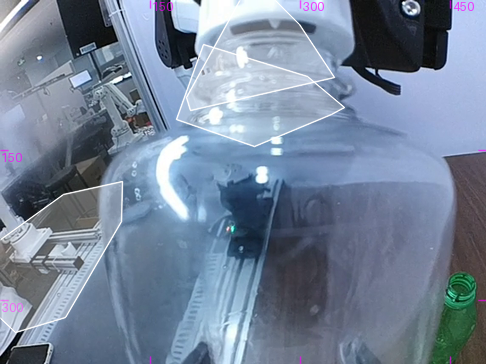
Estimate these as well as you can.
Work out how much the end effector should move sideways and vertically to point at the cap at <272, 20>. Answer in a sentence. Before approaching the cap at <272, 20>, the arm must first move 0.2 cm left and 9.8 cm up.
